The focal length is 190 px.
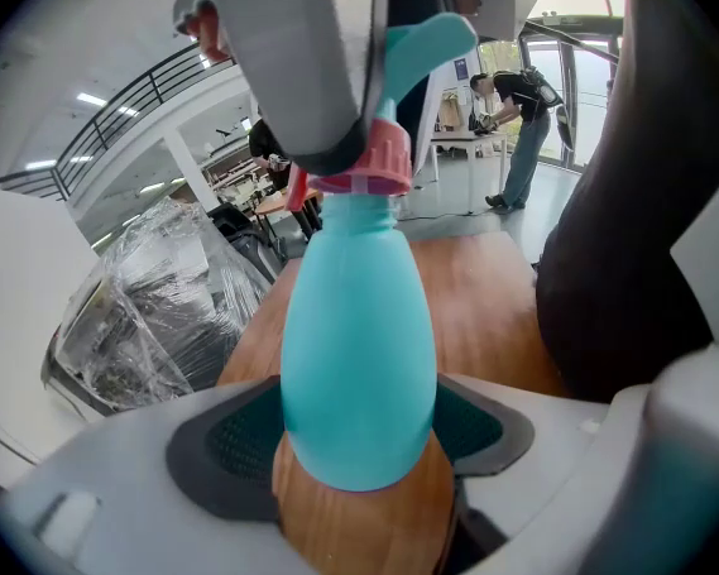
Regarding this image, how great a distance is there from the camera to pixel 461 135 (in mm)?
1405

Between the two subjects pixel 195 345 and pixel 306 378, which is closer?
pixel 306 378

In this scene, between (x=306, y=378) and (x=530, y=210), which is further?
(x=530, y=210)

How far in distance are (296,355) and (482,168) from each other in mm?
4144

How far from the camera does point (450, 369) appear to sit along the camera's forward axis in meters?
0.23

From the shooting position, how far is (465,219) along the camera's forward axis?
1.80 meters

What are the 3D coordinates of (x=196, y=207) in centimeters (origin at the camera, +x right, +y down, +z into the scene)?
(-59.3, -28.7, 53.7)

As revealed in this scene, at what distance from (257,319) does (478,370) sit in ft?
1.42

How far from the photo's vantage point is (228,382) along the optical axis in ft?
0.97

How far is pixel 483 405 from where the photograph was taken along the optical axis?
4.9cm

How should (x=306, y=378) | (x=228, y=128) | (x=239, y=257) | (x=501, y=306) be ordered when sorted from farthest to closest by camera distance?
(x=228, y=128)
(x=239, y=257)
(x=501, y=306)
(x=306, y=378)

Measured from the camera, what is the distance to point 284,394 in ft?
0.23

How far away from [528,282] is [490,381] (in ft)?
0.65

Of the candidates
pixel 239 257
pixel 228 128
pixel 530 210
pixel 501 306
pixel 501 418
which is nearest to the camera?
pixel 501 418

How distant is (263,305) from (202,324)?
170 millimetres

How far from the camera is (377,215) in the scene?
59 millimetres

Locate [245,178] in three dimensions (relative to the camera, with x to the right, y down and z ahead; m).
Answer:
(-2.124, -2.026, 2.959)

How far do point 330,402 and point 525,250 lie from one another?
1872 millimetres

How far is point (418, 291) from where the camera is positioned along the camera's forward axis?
67 millimetres

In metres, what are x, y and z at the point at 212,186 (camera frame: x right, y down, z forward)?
(-2.615, -1.796, 2.659)

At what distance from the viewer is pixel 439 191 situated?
2.47 m

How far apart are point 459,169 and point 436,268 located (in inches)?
147.03

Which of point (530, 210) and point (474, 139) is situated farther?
point (530, 210)
